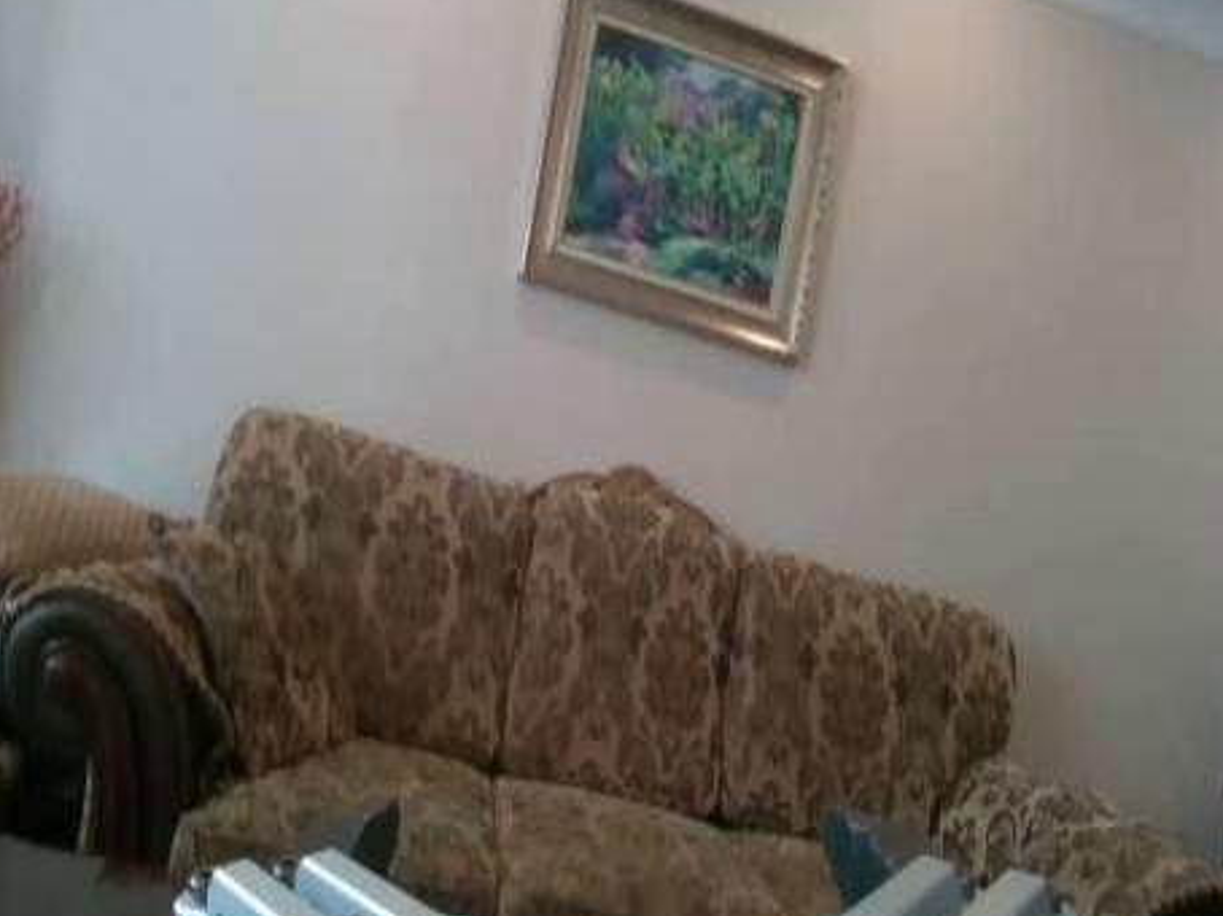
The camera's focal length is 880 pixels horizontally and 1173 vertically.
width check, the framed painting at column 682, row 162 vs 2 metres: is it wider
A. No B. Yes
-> A
